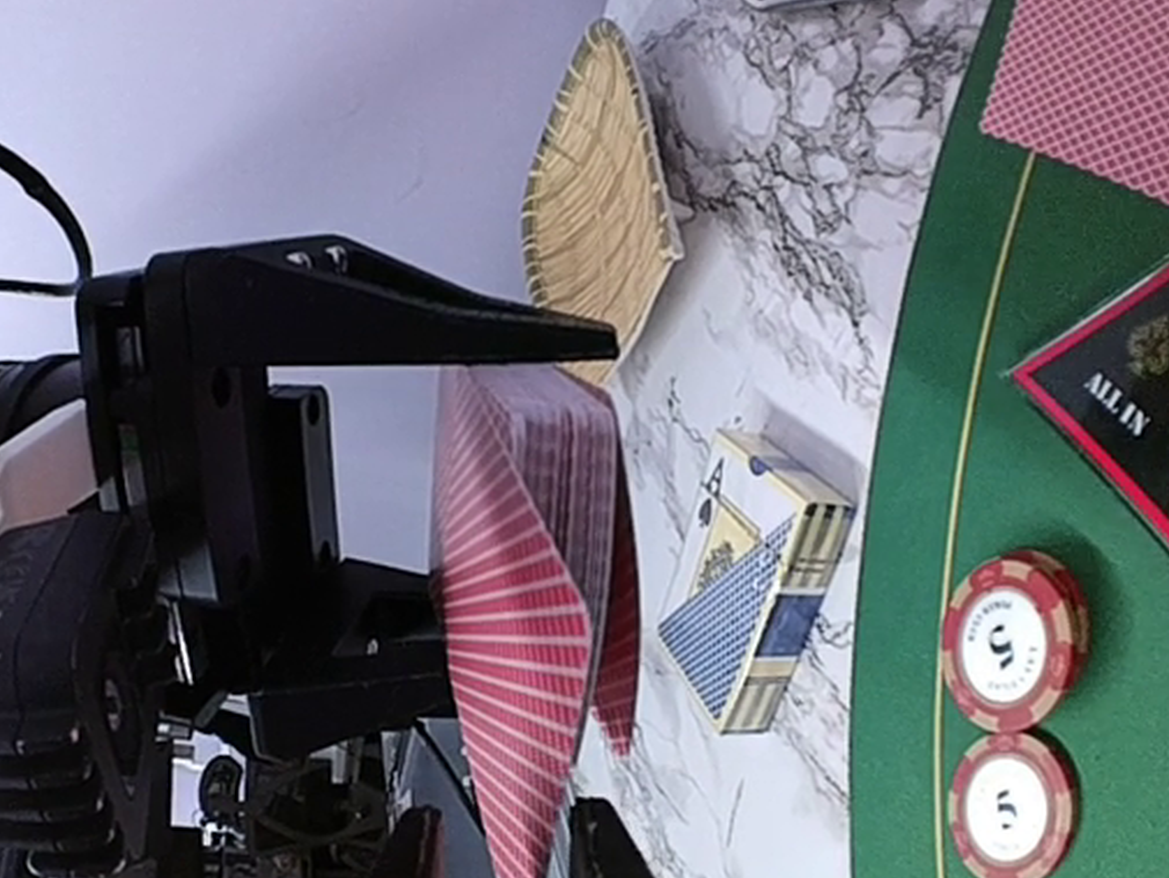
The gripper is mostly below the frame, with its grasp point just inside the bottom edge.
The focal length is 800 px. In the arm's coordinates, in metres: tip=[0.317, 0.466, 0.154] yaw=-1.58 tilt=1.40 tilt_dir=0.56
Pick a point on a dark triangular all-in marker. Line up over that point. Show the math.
Dark triangular all-in marker: pixel (1133, 383)
Spot straight below the gripper: (508, 839)
Error right in the picture ≈ 0.039 m
Error up in the picture ≈ 0.070 m
Picture right, in the arm's axes = (cos(yaw), sin(yaw)) = (cos(-1.58), sin(-1.58)) = (-0.009, -1.000)
Picture up, in the arm's axes = (-sin(yaw), cos(yaw)) = (1.000, -0.009)
Move = error right × picture right + error up × picture up = 0.039 × (-0.009, -1.000) + 0.070 × (1.000, -0.009) = (0.070, -0.040) m
Target = tip + move = (0.317, 0.466) + (0.070, -0.040) = (0.387, 0.426) m
Length of the move = √(0.070² + (-0.040)²) = 0.081 m
Lined up to begin with (within 0.02 m)? 0.081 ≥ 0.02, so no
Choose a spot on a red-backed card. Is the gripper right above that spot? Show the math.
Red-backed card: pixel (1128, 75)
Spot straight below the gripper: (508, 839)
Error right in the picture ≈ 0.077 m
Error up in the picture ≈ 0.137 m
Picture right, in the arm's axes = (cos(yaw), sin(yaw)) = (cos(-1.58), sin(-1.58)) = (-0.009, -1.000)
Picture up, in the arm's axes = (-sin(yaw), cos(yaw)) = (1.000, -0.009)
Move = error right × picture right + error up × picture up = 0.077 × (-0.009, -1.000) + 0.137 × (1.000, -0.009) = (0.136, -0.078) m
Target = tip + move = (0.317, 0.466) + (0.136, -0.078) = (0.453, 0.388) m
Length of the move = √(0.136² + (-0.078)²) = 0.157 m
Lined up (within 0.02 m)? 0.157 ≥ 0.02, so no
